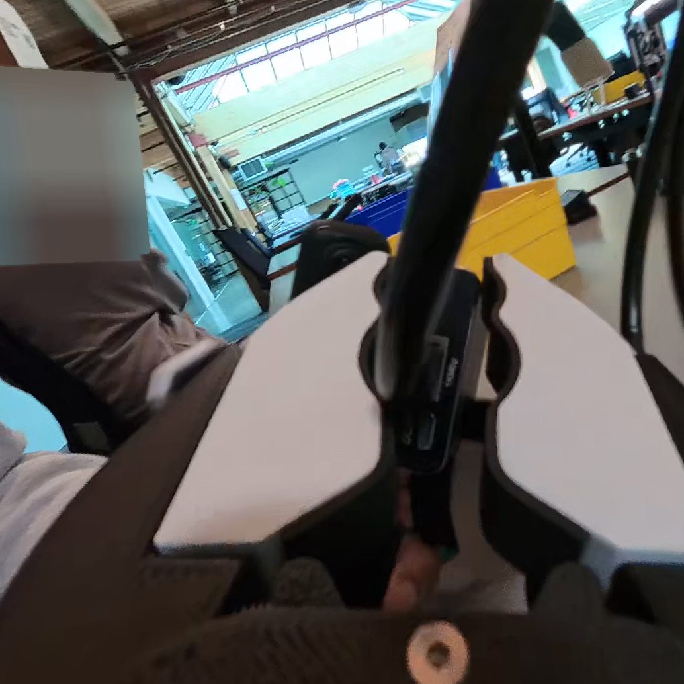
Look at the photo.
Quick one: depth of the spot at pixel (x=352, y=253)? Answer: 26.3cm
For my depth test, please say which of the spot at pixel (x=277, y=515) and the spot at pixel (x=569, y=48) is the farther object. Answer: the spot at pixel (x=569, y=48)
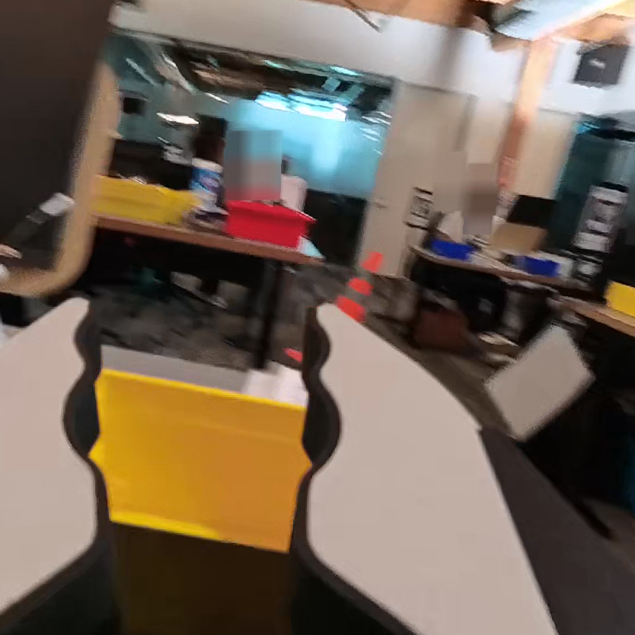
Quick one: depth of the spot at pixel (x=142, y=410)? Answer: 41.6cm
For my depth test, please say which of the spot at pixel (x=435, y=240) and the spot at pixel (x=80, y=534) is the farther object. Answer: the spot at pixel (x=435, y=240)
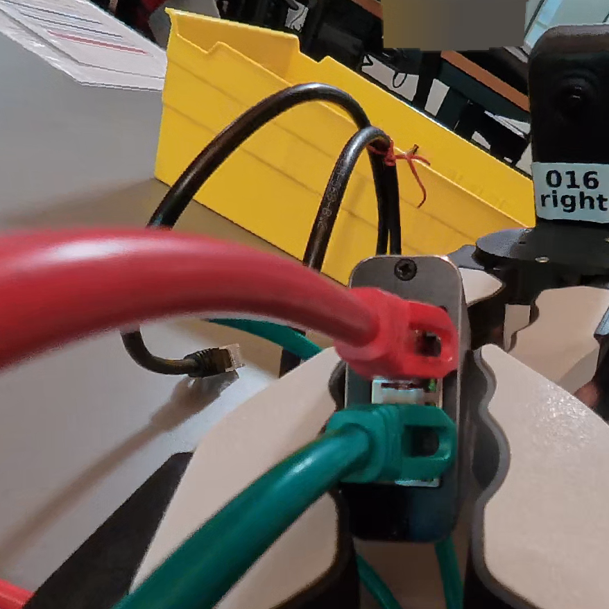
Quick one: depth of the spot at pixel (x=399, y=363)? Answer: 8.6cm
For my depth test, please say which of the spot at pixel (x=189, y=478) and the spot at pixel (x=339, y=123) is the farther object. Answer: the spot at pixel (x=339, y=123)
